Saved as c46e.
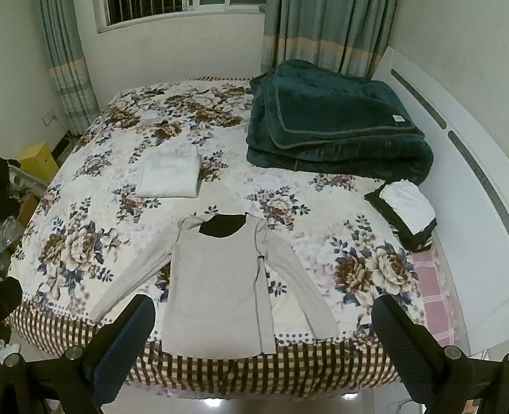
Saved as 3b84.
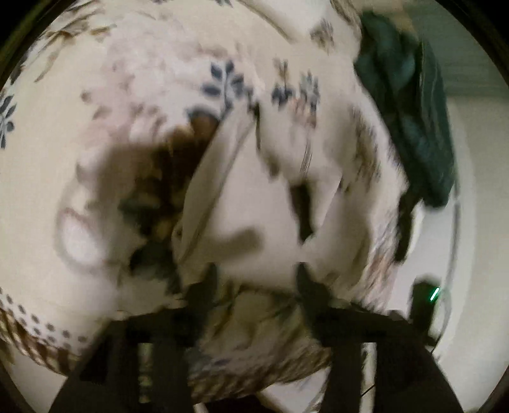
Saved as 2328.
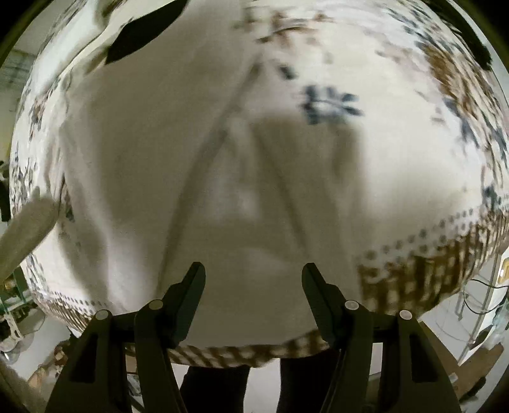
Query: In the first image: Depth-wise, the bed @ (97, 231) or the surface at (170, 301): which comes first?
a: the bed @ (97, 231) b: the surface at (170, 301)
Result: b
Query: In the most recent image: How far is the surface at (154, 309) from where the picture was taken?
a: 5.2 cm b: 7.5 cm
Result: b
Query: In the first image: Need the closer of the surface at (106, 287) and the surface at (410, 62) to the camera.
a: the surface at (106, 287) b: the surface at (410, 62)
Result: a
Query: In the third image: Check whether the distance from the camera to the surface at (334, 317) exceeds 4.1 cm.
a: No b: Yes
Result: b
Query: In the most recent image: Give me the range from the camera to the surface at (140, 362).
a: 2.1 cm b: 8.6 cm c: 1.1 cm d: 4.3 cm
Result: d
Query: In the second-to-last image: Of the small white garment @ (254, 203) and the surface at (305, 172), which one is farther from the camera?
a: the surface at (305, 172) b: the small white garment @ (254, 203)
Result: a
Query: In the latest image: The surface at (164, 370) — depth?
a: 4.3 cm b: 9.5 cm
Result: a
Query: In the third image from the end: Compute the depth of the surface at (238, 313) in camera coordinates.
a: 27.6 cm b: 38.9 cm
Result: b
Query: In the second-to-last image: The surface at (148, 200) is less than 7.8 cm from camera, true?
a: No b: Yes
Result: a
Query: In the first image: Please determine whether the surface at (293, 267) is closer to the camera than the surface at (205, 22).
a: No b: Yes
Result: b
